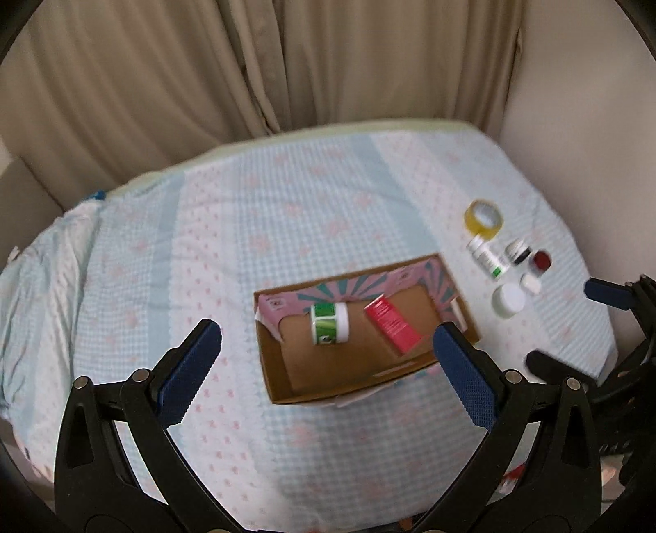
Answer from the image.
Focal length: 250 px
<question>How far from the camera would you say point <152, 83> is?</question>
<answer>It's roughly 48.4 centimetres from the lens.</answer>
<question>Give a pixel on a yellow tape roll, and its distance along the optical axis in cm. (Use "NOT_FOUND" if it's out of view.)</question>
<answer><484, 218>, 52.1 centimetres</answer>
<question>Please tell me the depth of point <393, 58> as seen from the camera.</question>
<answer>Depth: 58.7 centimetres.</answer>
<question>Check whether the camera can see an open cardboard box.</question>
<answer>yes</answer>
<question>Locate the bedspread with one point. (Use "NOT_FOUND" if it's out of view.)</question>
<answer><287, 205></answer>
